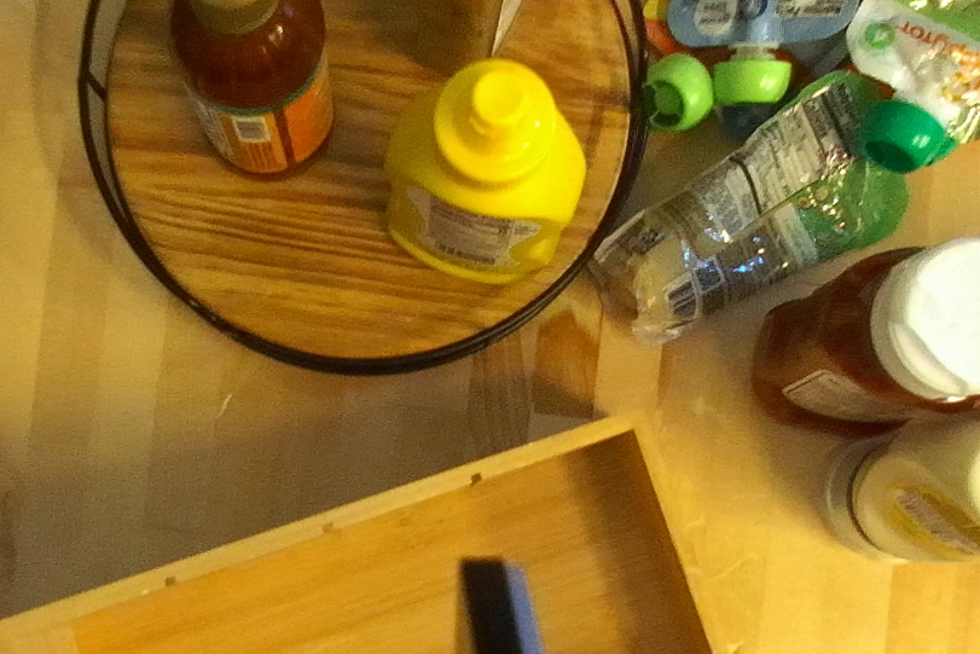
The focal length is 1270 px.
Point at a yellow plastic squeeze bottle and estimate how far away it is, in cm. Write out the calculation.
Position in the image: (485, 161)
Endpoints: (391, 137), (578, 199)
Apparent span = sqrt((578 - 391)^2 + (199 - 137)^2) = 197 px
Real span ≈ 6.9 cm
Depth = focal length * real span / apparent span = 1270 * 6.9 / 197 = 44.5 cm
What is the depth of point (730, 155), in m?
0.541
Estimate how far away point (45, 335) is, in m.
0.578
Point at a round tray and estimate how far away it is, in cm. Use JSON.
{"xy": [267, 247], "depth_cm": 55.2}
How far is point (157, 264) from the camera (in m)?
0.547
